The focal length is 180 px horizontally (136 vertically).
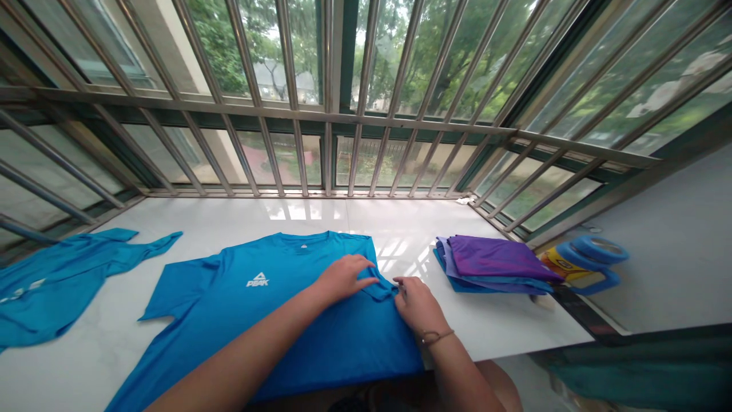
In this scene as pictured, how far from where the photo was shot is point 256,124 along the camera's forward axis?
60.5cm

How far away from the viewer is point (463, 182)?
0.951 meters

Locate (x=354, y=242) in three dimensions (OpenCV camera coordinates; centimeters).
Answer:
(-2.3, 19.0, 60.6)

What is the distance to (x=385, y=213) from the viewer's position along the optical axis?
3.200 ft

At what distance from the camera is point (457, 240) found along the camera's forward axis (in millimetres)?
522

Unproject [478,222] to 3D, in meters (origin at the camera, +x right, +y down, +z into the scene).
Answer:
(0.546, 0.137, 0.825)

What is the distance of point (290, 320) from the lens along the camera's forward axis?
0.947ft

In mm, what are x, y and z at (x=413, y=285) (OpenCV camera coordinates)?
(123, 263, 414)

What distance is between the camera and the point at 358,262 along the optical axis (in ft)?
1.397

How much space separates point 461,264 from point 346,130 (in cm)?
68.8

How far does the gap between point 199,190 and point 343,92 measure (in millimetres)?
734

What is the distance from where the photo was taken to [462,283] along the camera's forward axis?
0.480m

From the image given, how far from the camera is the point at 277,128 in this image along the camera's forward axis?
62.7 cm

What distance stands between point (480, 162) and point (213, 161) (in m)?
1.124

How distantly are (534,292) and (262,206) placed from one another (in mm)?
971

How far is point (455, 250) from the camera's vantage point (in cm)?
49.3
